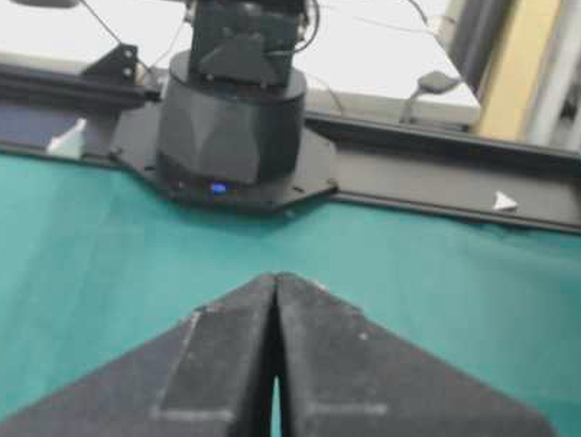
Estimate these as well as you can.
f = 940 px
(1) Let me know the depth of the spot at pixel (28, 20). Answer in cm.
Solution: approximately 114.0 centimetres
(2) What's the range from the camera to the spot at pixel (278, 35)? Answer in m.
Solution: approximately 0.702 metres
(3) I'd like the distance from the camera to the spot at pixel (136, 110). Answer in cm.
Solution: approximately 88.6 centimetres
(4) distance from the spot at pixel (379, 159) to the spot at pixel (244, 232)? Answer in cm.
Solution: approximately 22.2 centimetres
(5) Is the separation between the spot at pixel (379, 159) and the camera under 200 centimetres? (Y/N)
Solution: Y
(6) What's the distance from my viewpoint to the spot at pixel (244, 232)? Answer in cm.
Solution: approximately 73.6 centimetres
